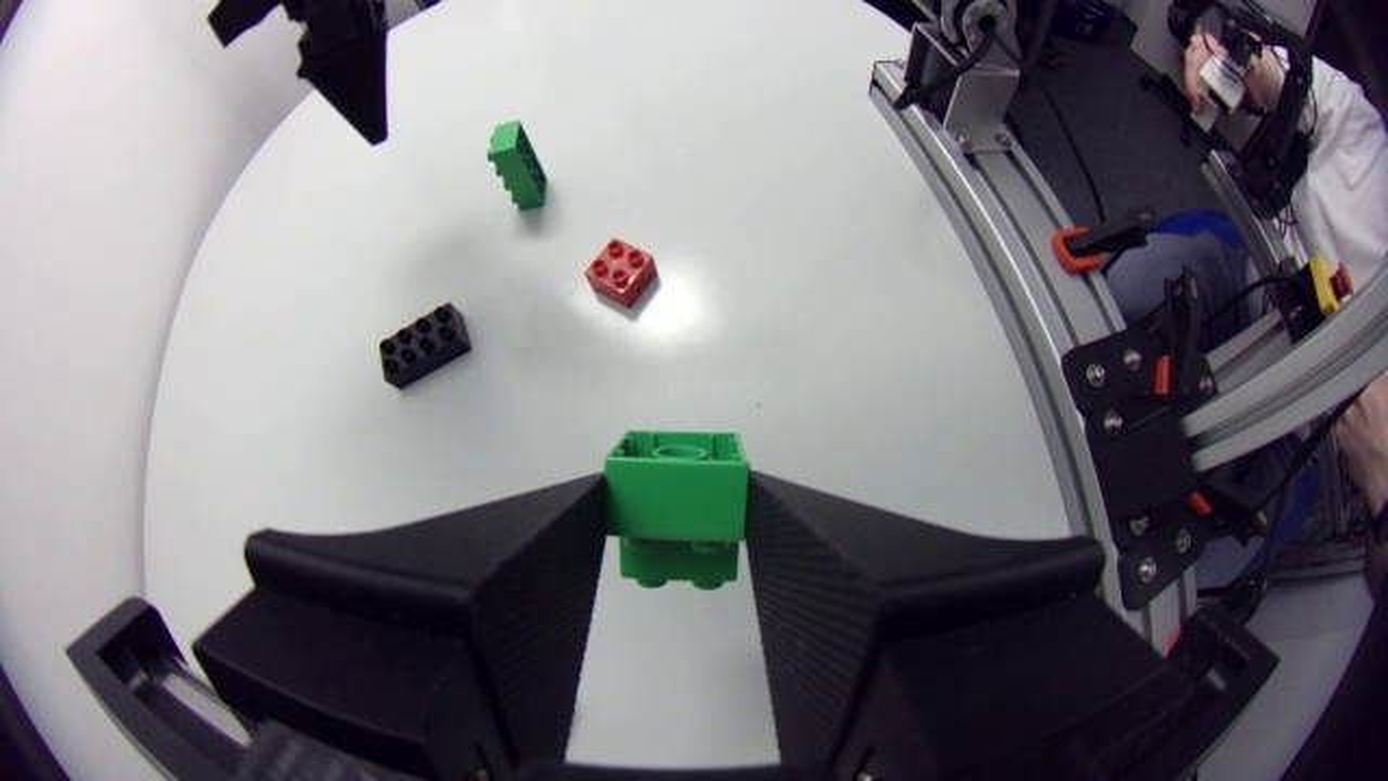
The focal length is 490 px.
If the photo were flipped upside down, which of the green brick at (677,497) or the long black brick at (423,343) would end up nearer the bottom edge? the long black brick
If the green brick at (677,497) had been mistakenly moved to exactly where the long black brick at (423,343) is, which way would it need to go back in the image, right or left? right
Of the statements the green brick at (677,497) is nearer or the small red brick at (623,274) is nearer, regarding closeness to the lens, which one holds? the green brick is nearer
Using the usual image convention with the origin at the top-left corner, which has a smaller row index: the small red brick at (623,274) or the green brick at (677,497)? the small red brick
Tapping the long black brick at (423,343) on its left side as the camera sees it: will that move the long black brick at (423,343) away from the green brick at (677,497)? no
